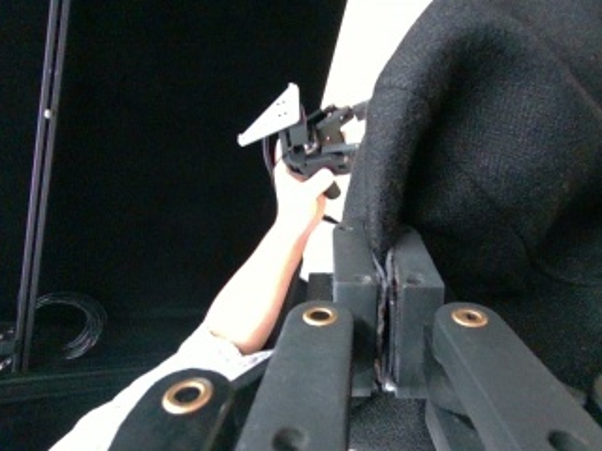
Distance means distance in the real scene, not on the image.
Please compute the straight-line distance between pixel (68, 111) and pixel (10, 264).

It's about 48 centimetres.

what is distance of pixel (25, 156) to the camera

115 centimetres from the camera.

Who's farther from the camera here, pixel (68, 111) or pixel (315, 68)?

That would be pixel (315, 68).

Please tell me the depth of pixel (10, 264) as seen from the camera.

Depth: 125 centimetres.

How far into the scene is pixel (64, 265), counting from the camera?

Maybe 132 centimetres.

